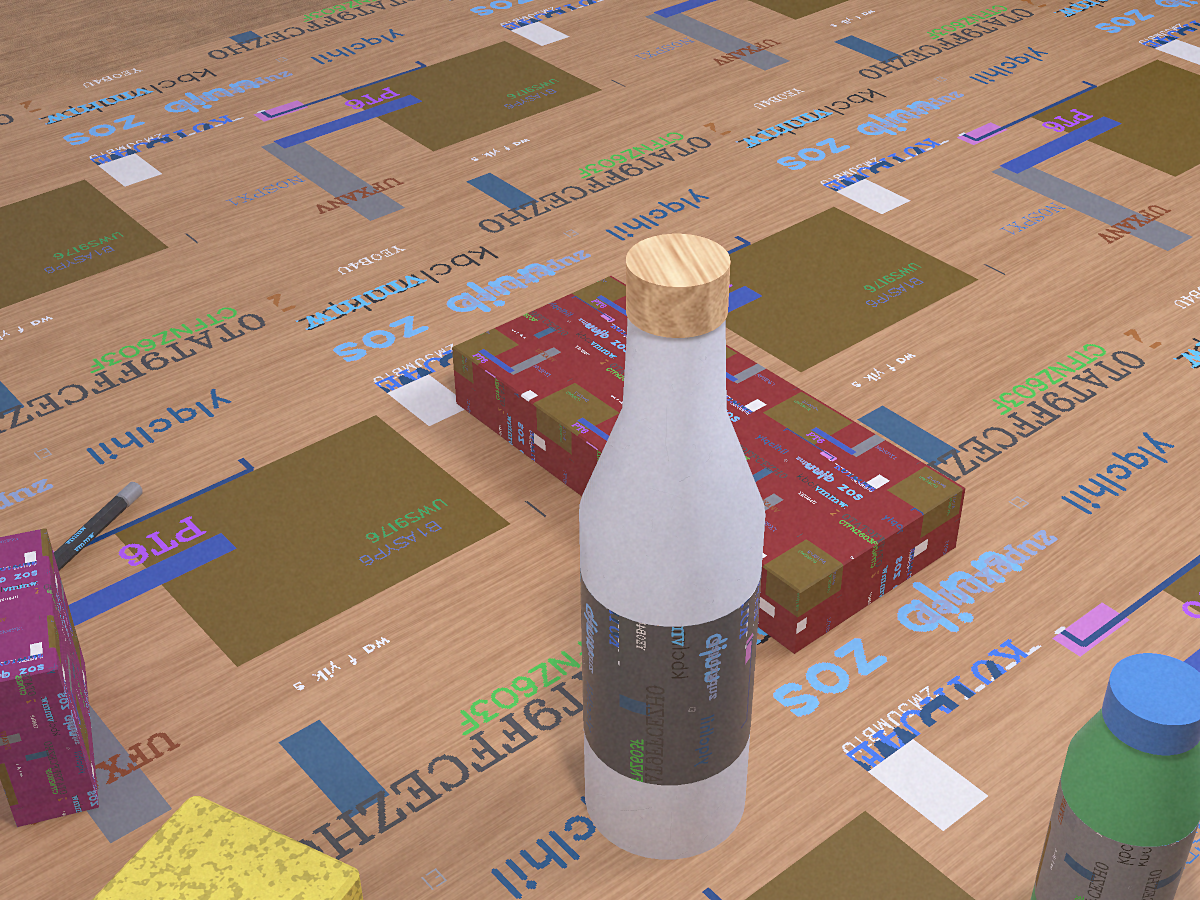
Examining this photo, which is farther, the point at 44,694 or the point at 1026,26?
the point at 1026,26

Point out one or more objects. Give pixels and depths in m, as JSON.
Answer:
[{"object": "box", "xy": [792, 443], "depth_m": 0.713}]

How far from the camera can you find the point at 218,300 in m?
0.880

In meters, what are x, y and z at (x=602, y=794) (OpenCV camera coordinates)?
(0.001, 0.123, 0.570)

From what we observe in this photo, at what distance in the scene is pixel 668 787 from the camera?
55.1 centimetres

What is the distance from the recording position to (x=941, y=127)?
3.417 feet

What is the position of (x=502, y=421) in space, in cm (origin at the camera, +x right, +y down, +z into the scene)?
(-4.7, -1.4, 76.9)

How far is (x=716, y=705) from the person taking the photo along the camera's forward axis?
1.747ft

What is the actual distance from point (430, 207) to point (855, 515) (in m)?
0.397

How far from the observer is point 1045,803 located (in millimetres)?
594

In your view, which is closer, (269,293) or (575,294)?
(575,294)

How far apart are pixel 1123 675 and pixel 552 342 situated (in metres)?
0.367

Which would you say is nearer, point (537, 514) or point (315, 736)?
point (315, 736)

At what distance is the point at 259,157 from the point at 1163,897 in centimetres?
72.1

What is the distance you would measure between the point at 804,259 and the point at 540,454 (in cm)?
24.0

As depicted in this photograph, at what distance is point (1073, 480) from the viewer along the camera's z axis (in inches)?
29.40

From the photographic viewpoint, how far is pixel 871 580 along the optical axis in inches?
26.39

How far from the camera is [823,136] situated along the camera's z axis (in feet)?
3.388
